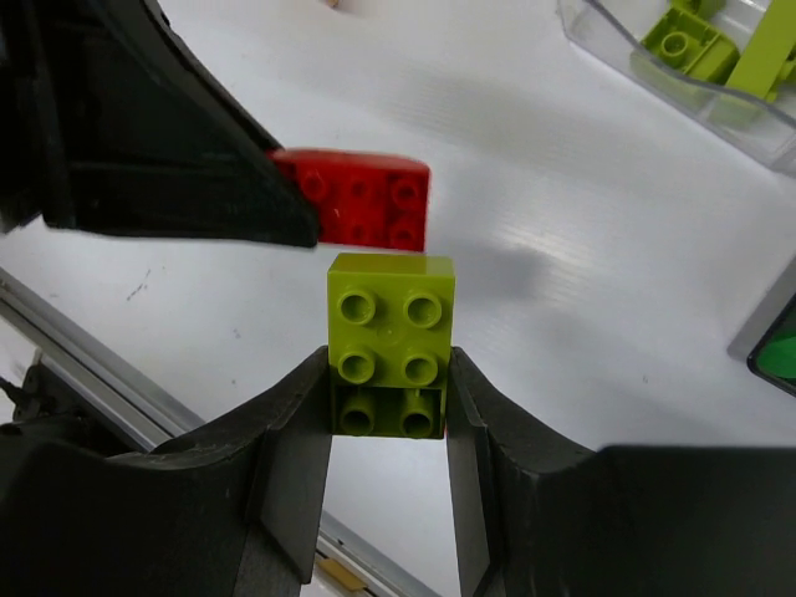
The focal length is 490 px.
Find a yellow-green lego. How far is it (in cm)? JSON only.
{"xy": [391, 301], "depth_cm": 12.1}
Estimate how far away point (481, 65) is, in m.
0.333
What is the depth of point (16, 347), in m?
0.503
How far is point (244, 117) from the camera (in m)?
0.175
